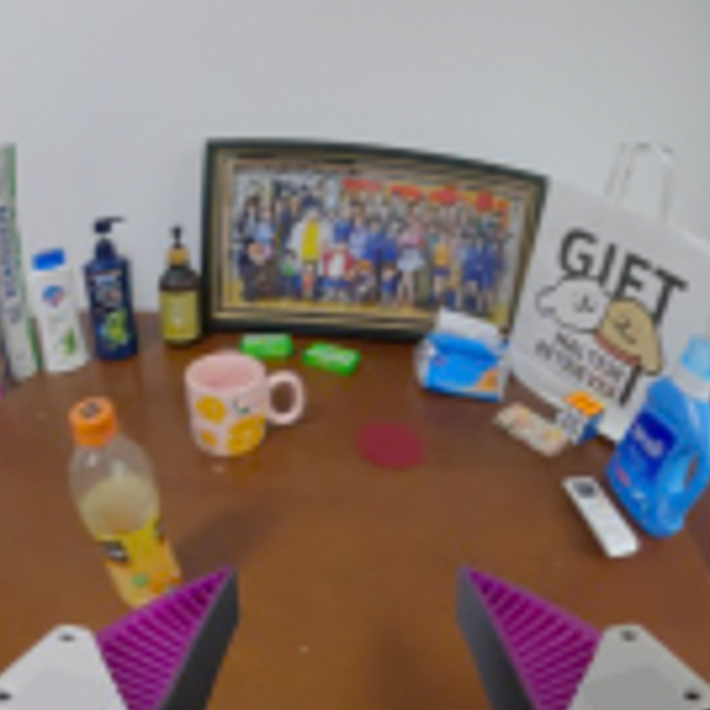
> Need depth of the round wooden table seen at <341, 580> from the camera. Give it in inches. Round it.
16 inches from the camera.
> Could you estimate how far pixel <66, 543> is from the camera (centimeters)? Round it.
Estimated at 39 centimeters.
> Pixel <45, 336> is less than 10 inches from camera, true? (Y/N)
N
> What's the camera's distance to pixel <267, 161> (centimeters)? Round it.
75 centimeters.
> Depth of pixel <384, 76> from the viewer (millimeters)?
Approximately 740 millimeters.
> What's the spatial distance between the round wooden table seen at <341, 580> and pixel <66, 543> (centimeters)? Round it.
They're about 30 centimeters apart.
